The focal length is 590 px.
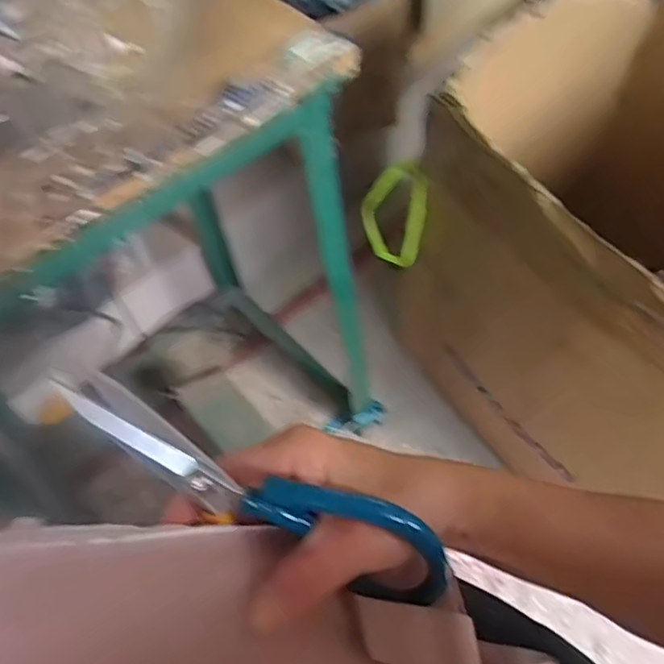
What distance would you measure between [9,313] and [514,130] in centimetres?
74.7

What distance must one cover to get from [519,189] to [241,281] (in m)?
0.689

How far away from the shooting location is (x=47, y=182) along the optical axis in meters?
0.406

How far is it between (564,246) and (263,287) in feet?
2.356

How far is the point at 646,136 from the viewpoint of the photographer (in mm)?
1313

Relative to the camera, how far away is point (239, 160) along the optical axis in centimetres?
46.3

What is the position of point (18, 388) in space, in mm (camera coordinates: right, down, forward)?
(-539, 96, 1015)

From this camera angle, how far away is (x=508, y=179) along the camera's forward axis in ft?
2.093

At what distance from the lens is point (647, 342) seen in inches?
22.84

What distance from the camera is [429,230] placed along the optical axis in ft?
2.958

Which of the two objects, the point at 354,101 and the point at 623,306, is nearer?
the point at 623,306

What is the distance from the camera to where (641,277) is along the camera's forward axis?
549mm

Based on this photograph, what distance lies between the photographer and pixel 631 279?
0.559 meters

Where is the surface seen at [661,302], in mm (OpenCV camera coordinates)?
(302, -27, 542)

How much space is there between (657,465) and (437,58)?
1006 millimetres

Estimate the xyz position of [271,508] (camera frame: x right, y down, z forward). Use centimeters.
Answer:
(-2.4, 7.1, 23.7)

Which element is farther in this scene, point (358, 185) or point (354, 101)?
point (358, 185)

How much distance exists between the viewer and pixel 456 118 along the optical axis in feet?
2.228

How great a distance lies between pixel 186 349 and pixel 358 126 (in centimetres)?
54.8

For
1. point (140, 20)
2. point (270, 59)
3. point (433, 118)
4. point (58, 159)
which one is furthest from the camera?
point (433, 118)

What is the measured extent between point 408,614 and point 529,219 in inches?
19.21

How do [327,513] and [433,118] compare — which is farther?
[433,118]

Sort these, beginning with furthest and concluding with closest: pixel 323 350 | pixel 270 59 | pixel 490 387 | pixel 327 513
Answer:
pixel 323 350
pixel 490 387
pixel 270 59
pixel 327 513
